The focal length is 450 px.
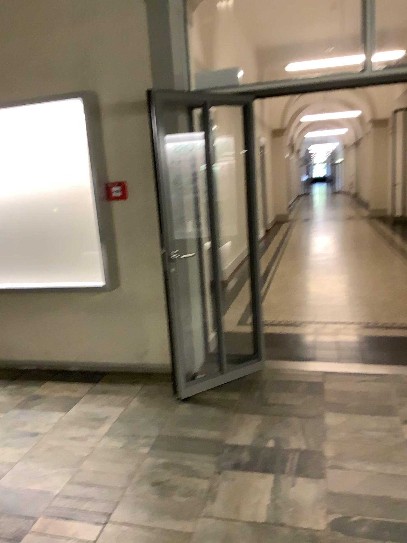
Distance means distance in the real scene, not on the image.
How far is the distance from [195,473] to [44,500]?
0.78 m

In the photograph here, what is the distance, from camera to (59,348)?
387 centimetres

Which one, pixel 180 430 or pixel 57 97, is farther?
pixel 57 97

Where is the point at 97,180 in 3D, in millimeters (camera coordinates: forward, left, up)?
(3387, 791, 642)

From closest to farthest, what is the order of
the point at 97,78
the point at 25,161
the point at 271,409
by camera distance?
the point at 271,409 → the point at 97,78 → the point at 25,161

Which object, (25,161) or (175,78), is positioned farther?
(25,161)

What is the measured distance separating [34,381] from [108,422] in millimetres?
1059

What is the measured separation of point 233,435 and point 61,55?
9.73ft

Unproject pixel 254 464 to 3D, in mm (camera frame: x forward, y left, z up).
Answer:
(2463, -284, -1090)

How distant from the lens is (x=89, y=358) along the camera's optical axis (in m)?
3.83

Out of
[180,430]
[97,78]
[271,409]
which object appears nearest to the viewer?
[180,430]

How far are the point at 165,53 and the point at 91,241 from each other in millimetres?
1511

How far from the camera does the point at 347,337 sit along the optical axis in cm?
427

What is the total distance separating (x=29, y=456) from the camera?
2.69 m

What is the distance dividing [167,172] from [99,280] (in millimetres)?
1019

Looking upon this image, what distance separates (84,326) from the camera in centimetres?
377

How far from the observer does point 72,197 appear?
354cm

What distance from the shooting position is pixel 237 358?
3.77 m

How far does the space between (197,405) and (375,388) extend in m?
1.28

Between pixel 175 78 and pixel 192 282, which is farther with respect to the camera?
pixel 192 282

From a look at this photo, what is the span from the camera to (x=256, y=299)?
3533 mm

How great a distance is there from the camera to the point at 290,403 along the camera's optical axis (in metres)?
3.11

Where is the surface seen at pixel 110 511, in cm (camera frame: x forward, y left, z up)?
(219, 45, -120)
